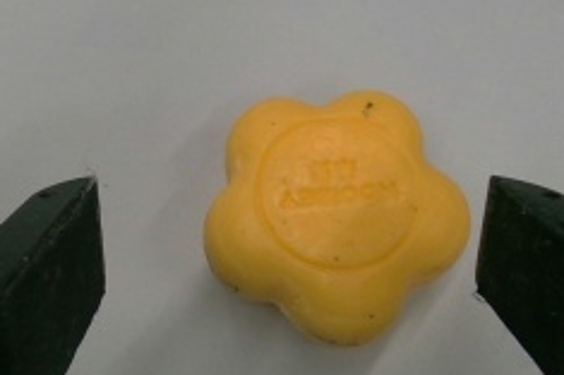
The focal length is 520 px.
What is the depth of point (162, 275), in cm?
15.1
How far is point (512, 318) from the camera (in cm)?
8.8
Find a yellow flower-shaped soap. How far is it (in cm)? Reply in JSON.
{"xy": [334, 229], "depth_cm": 11.7}
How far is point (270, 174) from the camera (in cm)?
12.3
